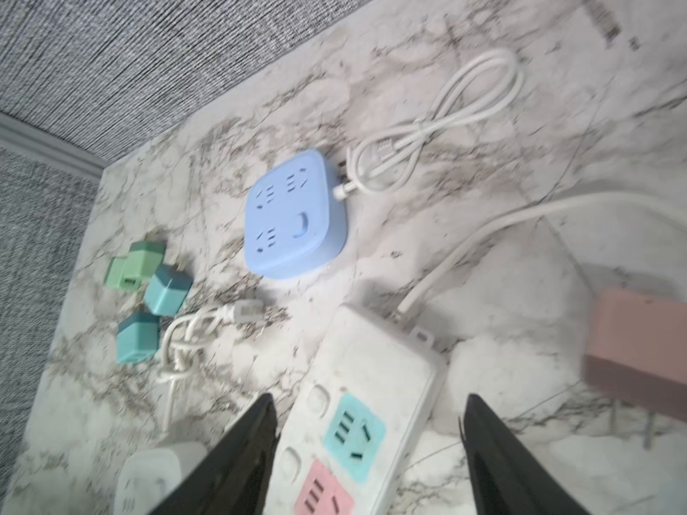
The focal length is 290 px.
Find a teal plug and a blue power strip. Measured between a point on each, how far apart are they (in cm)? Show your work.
Teal plug: pixel (167, 290), depth ≈ 33.0 cm
Blue power strip: pixel (296, 217), depth ≈ 24.3 cm
Difference in the image plane ≈ 18.5 cm
Depth difference = 33.0 − 24.3 = 8.7 cm
Straight-line distance = √(difference in the image plane² + depth difference²) = √(18.5² + 8.7²) = 20.4 cm
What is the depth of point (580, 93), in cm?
19.1
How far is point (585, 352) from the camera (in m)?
0.136
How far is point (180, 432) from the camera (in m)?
0.291
